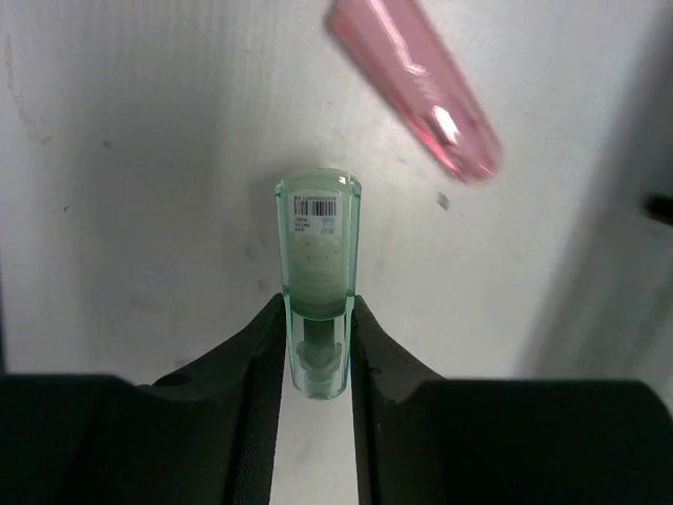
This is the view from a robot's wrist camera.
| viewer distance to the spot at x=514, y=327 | 214 mm |
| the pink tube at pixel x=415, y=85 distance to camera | 164 mm |
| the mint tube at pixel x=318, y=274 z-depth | 135 mm |
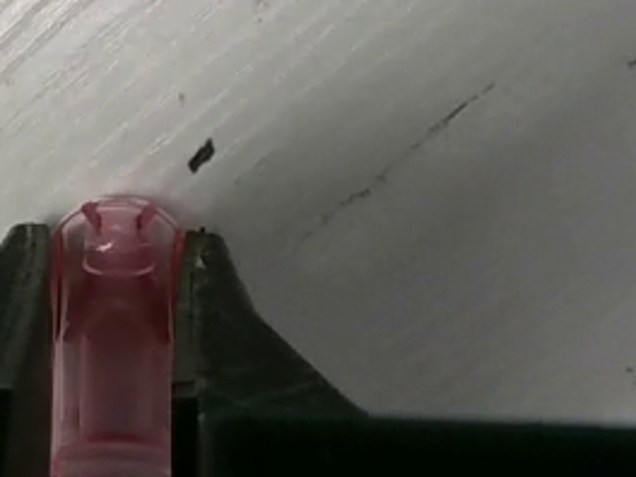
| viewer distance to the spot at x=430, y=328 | 159 mm |
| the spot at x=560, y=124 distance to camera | 152 mm |
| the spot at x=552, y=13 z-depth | 148 mm |
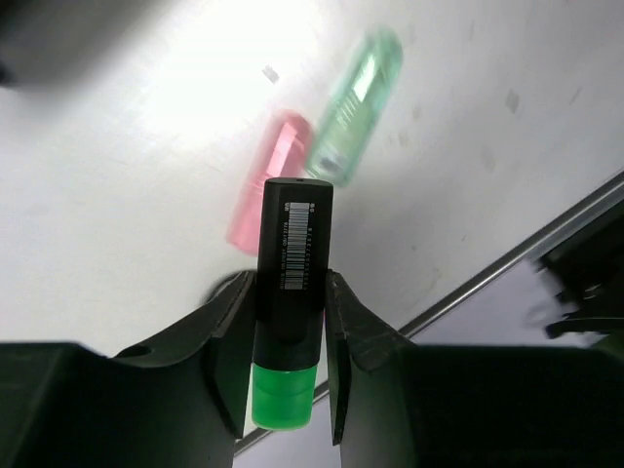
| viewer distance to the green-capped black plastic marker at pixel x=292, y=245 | 133 mm |
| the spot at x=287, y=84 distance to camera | 204 mm |
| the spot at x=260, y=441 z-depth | 274 mm |
